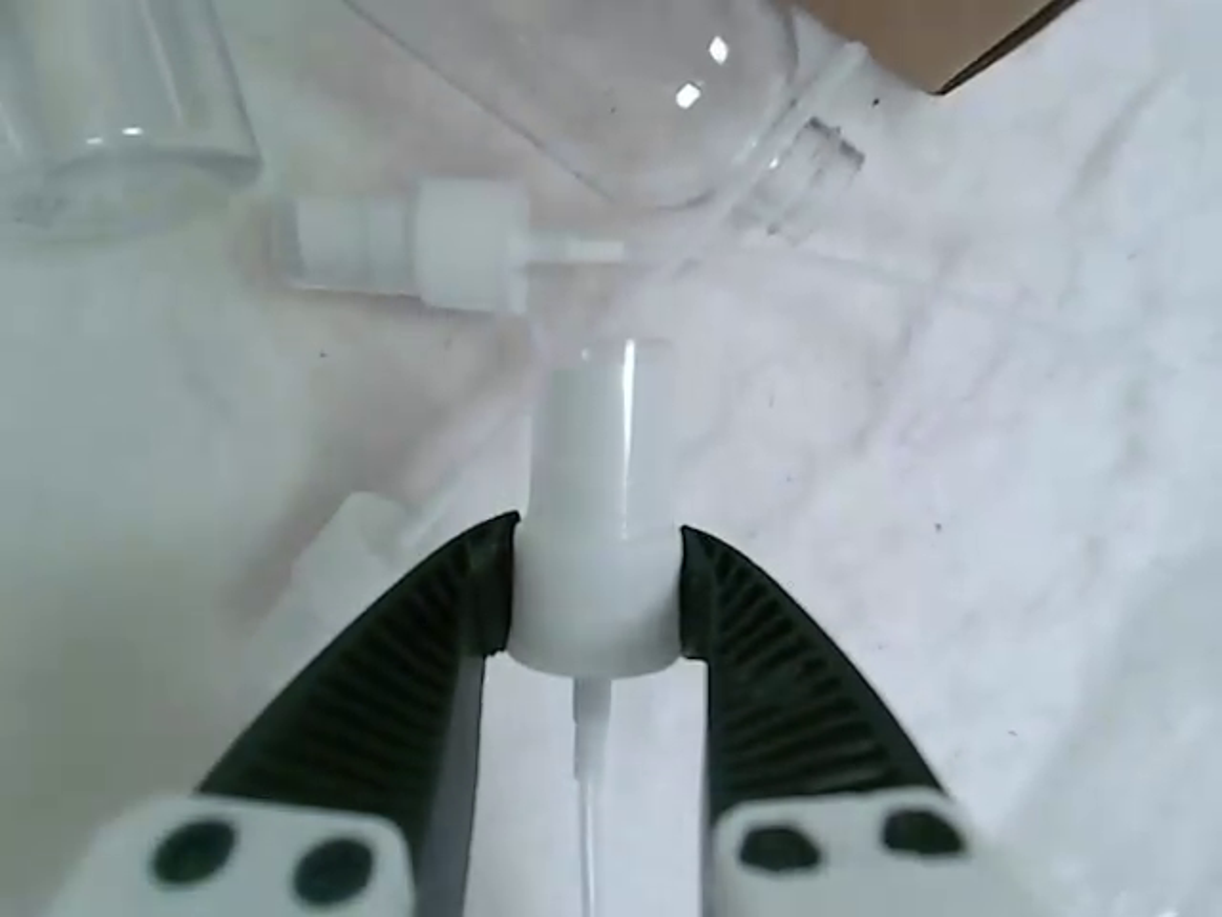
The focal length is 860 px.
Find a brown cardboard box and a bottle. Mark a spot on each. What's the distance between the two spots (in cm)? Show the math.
Brown cardboard box: at (936, 42), depth ≈ 15.3 cm
Bottle: at (673, 104), depth ≈ 16.5 cm
Offset in the image plane ≈ 4.6 cm
Depth offset = 16.5 - 15.3 = 1.2 cm
Straight-line distance = √(offset in the image plane² + depth offset²) = √(4.6² + 1.2²) = 4.8 cm
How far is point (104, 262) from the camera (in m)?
0.163
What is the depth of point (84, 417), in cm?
16.4
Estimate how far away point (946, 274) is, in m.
0.171
